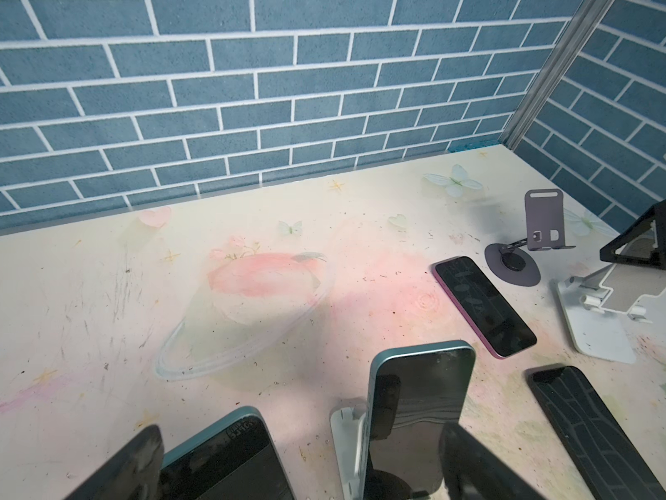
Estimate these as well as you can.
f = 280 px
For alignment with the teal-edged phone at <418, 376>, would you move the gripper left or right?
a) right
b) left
a) right
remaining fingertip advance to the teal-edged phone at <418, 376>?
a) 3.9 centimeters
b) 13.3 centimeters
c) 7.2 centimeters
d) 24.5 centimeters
c) 7.2 centimeters
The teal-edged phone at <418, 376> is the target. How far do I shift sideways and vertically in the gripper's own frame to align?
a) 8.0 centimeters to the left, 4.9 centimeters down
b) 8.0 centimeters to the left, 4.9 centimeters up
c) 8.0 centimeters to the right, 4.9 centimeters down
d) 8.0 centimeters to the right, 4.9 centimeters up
c) 8.0 centimeters to the right, 4.9 centimeters down
